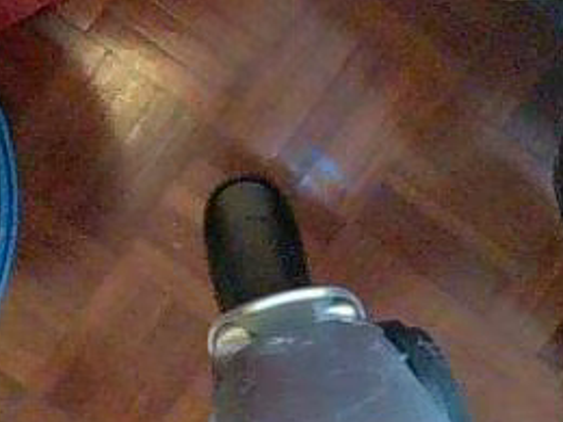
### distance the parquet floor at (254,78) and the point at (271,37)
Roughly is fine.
3 centimeters

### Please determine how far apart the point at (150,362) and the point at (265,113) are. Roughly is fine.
21 centimeters

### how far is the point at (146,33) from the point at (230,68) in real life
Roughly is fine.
7 centimeters

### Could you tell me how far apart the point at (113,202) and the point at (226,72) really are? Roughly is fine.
13 centimeters

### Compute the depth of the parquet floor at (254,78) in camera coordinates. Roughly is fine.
66 centimeters

